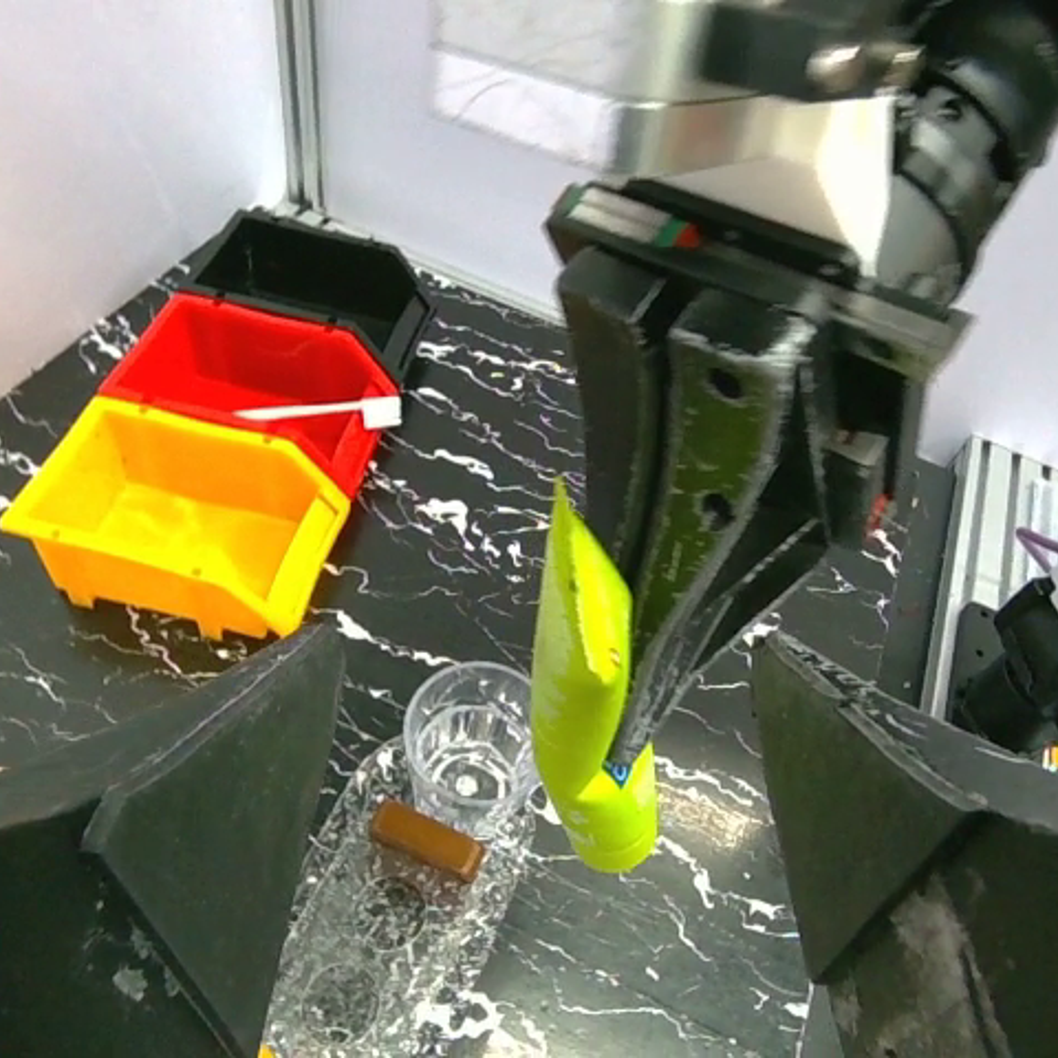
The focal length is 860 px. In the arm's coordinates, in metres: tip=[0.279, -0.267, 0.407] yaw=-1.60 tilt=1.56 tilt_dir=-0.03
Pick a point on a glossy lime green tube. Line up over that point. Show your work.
Glossy lime green tube: at (583, 662)
Where the gripper would land: (432, 1044)
Offset right in the picture ≈ 0.012 m
Offset up in the picture ≈ 0.010 m
Picture right, in the arm's axes = (cos(yaw), sin(yaw)) = (cos(-1.60), sin(-1.60)) = (-0.029, -1.000)
Picture up, in the arm's axes = (-sin(yaw), cos(yaw)) = (1.000, -0.029)
Move = offset right × picture right + offset up × picture up = 0.012 × (-0.029, -1.000) + 0.010 × (1.000, -0.029) = (0.010, -0.012) m
Target = tip + move = (0.279, -0.267) + (0.010, -0.012) = (0.289, -0.279) m
Distance to move = √(0.010² + (-0.012)²) = 0.016 m
Already lined up (within 0.02 m)? 0.016 < 0.02, so yes
